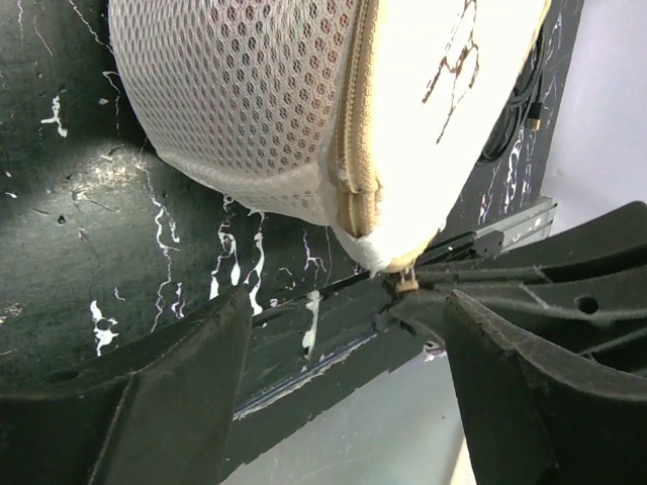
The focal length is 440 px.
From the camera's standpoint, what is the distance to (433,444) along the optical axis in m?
0.62

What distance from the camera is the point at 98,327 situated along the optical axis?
225 mm

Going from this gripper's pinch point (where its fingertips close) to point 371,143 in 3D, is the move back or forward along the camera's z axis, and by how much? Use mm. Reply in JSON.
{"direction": "back", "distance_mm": 32}

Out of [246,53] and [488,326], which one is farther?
[246,53]

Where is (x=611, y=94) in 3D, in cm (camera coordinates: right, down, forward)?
(39.3, -20.2, 56.8)

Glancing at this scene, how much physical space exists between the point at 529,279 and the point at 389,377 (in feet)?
1.01

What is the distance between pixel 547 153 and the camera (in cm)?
59.2

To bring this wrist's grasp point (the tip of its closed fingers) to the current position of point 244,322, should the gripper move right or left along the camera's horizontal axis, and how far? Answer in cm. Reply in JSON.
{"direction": "left", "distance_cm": 3.3}

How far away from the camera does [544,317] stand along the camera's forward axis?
0.17 meters

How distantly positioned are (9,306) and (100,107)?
0.09 meters

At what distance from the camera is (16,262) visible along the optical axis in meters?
0.19

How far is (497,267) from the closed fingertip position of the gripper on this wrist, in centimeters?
7.7

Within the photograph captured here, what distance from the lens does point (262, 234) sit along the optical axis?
281 millimetres

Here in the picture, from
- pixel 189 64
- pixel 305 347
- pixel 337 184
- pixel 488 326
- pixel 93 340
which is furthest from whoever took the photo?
pixel 305 347

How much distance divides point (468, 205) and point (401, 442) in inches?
12.05

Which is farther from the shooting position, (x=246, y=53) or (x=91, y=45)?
(x=91, y=45)

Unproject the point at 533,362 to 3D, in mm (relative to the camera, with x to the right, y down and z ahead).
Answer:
(41, 23, 81)

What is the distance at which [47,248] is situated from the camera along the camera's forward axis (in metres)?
0.20

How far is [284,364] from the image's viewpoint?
0.34 m

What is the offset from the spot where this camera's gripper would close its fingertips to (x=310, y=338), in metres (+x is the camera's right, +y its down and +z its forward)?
(-0.017, 0.058, 0.200)

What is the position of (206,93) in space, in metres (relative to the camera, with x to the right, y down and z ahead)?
(-0.039, -0.051, 0.152)

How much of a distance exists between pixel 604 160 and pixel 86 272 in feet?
2.13

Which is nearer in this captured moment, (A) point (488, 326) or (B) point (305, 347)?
(A) point (488, 326)

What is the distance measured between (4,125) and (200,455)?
0.15 metres

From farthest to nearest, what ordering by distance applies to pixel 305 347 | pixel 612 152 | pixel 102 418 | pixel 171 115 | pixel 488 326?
pixel 612 152
pixel 305 347
pixel 171 115
pixel 488 326
pixel 102 418

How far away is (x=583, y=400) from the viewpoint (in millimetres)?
58

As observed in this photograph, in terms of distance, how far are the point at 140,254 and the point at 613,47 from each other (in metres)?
0.64
